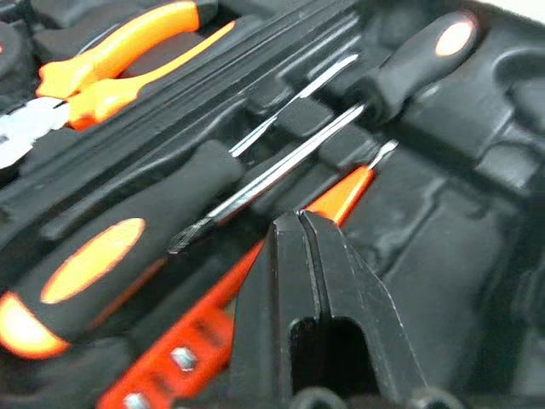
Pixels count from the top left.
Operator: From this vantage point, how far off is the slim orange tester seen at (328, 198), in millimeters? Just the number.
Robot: 107
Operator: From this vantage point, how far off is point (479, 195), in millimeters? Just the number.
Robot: 112
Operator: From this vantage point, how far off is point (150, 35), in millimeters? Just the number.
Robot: 145
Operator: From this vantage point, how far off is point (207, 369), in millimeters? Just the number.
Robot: 78
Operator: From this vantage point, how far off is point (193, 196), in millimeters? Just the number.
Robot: 101
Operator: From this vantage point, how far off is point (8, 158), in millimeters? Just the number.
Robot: 107
